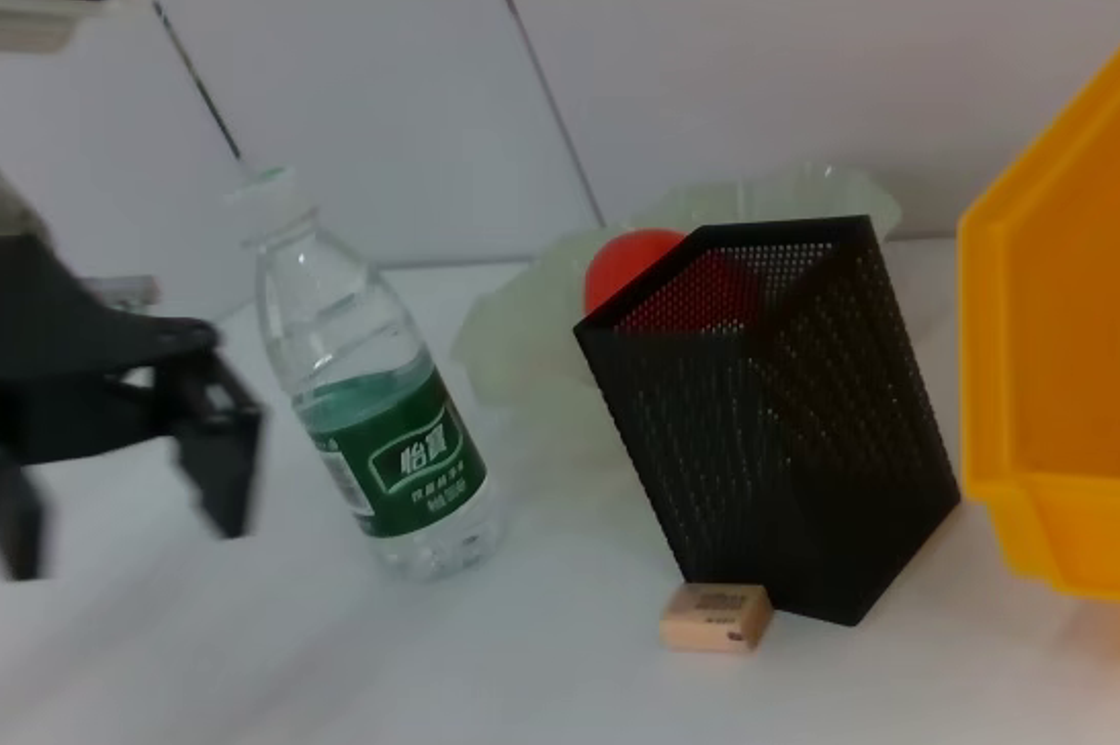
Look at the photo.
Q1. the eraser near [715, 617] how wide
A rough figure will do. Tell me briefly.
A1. My estimate is 0.02m.

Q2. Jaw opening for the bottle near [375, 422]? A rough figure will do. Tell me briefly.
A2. Around 0.06m, I'd say.

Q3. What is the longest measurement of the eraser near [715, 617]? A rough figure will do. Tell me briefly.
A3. I make the eraser near [715, 617] about 0.03m.

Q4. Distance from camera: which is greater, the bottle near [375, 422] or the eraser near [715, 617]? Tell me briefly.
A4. It would be the bottle.

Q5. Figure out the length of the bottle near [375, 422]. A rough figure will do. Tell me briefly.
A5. Best guess, 0.18m.

